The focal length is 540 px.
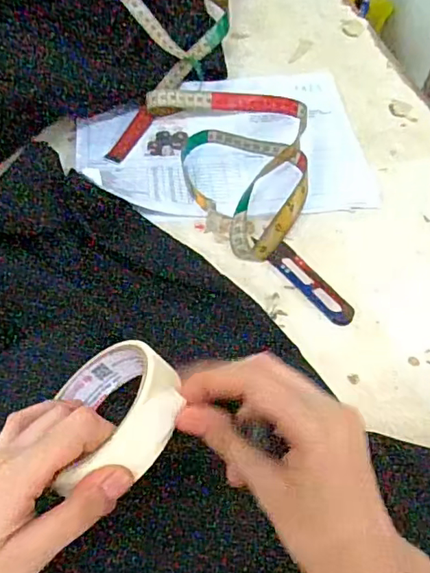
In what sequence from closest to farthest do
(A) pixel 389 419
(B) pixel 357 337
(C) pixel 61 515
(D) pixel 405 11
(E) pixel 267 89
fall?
(C) pixel 61 515, (A) pixel 389 419, (B) pixel 357 337, (E) pixel 267 89, (D) pixel 405 11

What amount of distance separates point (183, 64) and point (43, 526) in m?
0.509

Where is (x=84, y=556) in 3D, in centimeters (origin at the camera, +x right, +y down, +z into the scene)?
(-7.7, 16.0, 31.1)

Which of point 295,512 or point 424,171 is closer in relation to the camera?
point 295,512

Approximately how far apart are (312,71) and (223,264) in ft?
0.995

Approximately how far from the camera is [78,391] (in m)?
0.320

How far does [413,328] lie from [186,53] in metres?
0.385

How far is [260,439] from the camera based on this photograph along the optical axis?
0.793ft

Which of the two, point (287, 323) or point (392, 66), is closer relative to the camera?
point (287, 323)

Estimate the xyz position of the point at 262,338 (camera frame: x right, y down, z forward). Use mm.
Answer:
(37, 42, 423)

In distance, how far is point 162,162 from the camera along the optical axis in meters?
0.544

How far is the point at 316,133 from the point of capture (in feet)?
1.915

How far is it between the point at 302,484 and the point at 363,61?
56.9 cm

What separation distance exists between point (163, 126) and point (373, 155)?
0.221m

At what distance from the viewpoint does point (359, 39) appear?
2.248 feet

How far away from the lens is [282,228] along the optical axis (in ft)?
1.598

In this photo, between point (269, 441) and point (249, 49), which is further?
point (249, 49)

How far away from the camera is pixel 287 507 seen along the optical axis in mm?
243

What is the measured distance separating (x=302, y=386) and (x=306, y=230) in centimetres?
27.6

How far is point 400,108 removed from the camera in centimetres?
60.8

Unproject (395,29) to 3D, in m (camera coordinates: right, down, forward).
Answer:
(0.618, -0.881, 1.879)

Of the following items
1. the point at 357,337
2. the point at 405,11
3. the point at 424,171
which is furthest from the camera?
the point at 405,11

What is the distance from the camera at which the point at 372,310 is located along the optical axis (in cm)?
45.5
